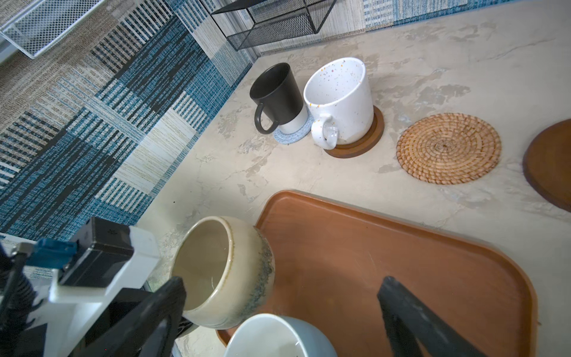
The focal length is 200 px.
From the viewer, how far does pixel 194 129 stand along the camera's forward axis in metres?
0.71

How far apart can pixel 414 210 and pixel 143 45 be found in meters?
0.74

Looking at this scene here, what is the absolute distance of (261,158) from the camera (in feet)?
1.46

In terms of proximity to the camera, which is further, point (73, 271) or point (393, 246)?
point (393, 246)

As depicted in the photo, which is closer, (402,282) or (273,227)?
(402,282)

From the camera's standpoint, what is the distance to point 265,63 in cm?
69.3

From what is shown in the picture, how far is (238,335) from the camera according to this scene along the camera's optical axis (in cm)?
17.0

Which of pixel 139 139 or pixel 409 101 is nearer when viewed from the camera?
pixel 409 101

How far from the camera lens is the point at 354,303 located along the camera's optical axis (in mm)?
228

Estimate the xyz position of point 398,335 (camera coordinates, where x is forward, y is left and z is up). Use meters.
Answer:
(0.082, -0.047, -0.061)

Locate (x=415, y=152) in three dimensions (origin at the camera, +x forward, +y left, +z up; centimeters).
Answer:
(27.7, -18.4, 3.0)

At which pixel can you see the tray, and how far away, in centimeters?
(401, 235), 23.8 centimeters

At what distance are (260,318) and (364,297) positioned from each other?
128 millimetres

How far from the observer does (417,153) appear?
0.28 m

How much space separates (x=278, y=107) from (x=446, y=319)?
343 millimetres

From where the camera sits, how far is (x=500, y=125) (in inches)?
9.72

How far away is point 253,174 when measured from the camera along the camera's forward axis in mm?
432

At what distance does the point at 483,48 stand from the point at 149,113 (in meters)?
0.78
